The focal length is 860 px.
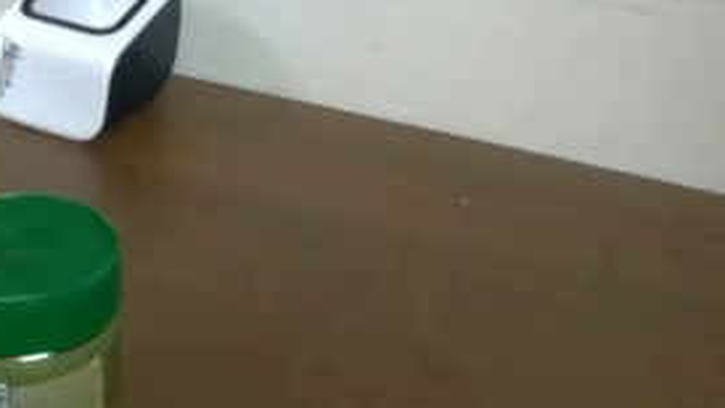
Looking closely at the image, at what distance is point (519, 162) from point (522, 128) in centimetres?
2.7

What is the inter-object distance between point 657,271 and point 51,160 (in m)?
0.360

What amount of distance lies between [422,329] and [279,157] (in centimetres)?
18.1

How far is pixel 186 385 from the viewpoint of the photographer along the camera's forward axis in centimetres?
35.5

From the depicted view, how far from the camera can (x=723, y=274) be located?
0.519 metres

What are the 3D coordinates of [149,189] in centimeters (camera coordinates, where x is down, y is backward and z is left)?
(-0.8, -49.0, 12.4)

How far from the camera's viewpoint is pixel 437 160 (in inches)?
23.11

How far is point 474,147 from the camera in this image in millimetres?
614

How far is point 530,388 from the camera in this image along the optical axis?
396mm

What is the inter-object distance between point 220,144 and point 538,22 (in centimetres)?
22.4

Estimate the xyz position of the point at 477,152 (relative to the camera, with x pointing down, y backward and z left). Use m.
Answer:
(-0.036, -0.611, -0.079)

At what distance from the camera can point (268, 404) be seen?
355 mm

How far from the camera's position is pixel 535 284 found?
0.473 metres

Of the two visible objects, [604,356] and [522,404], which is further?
[604,356]

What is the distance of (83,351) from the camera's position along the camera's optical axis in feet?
0.909

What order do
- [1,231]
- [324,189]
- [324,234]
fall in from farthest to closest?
[324,189]
[324,234]
[1,231]

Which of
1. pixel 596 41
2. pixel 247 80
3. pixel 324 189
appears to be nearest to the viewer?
pixel 324 189

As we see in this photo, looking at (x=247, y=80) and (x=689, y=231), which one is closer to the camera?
(x=689, y=231)

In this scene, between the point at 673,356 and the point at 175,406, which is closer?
the point at 175,406

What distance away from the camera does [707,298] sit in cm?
49.2

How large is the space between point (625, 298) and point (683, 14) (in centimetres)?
19.9

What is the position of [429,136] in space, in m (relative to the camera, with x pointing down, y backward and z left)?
(-0.048, -0.620, -0.047)

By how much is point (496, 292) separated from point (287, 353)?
0.129 m
